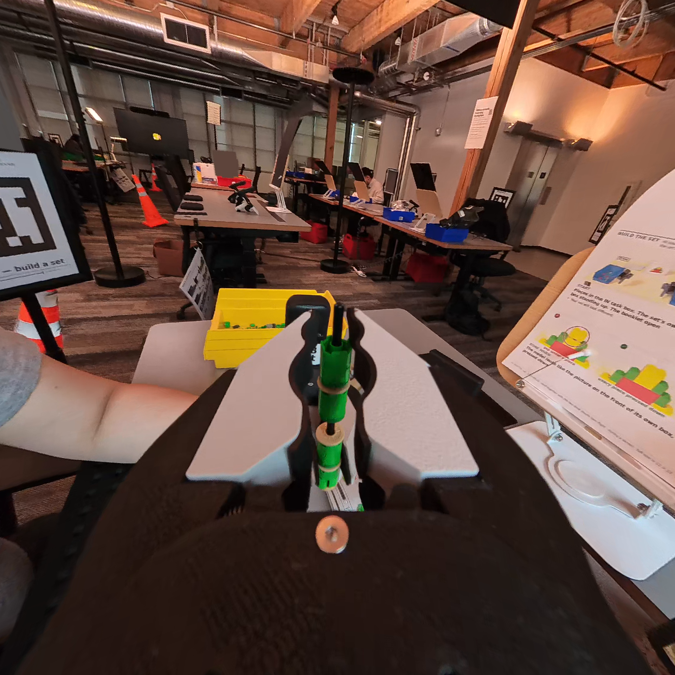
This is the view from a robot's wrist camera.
The camera sees the stalk at pixel [332, 394] at a depth of 15.6 cm.
Looking at pixel [514, 492] and the instruction board at pixel [603, 347], the one further back is the instruction board at pixel [603, 347].
In this image, the depth of the yellow bin at pixel [256, 332] is roughly 56.2 cm.
The camera is separated from pixel [133, 313] by 215.3 cm.
Pixel [109, 489] appears at a camera distance of 34.3 cm.
